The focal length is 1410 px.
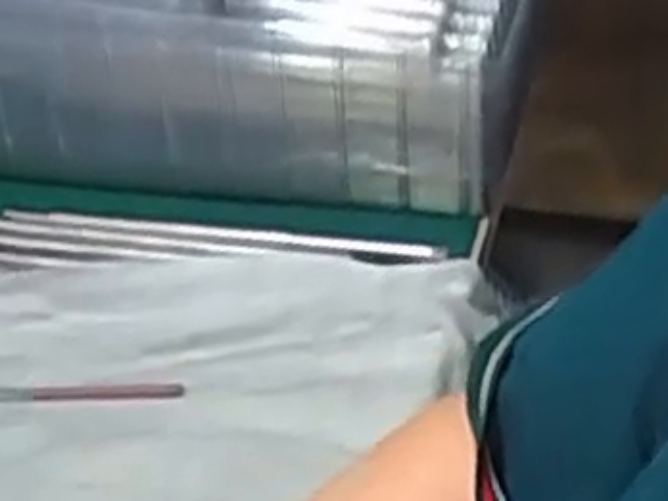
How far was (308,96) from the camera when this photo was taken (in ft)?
2.115

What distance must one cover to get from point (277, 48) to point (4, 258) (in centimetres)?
15.3

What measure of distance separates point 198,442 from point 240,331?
2.41 inches

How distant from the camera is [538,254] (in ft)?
5.774

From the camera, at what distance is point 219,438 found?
54.8cm

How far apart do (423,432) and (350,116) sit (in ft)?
0.748

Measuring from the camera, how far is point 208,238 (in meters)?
0.634

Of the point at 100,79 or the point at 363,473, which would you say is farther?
the point at 100,79

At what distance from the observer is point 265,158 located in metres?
0.674

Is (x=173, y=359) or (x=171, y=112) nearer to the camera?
(x=173, y=359)

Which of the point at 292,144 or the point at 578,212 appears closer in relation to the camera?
the point at 292,144

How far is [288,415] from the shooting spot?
21.88 inches

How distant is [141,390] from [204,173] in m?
0.141

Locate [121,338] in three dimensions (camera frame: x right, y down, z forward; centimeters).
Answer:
(-8.8, 3.7, 59.5)

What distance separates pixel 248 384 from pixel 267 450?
0.044 metres

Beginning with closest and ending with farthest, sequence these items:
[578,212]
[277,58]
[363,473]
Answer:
[363,473] → [277,58] → [578,212]

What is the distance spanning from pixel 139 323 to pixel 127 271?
3.1 centimetres

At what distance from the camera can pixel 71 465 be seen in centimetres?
54.6

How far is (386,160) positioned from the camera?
2.072 ft

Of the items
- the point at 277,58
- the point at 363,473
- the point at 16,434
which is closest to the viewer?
the point at 363,473

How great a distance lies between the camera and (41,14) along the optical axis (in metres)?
0.663

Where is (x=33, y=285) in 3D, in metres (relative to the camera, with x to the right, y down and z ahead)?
(-0.130, 0.015, 0.617)

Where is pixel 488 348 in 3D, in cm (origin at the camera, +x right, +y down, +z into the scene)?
(4.5, 2.8, 40.7)
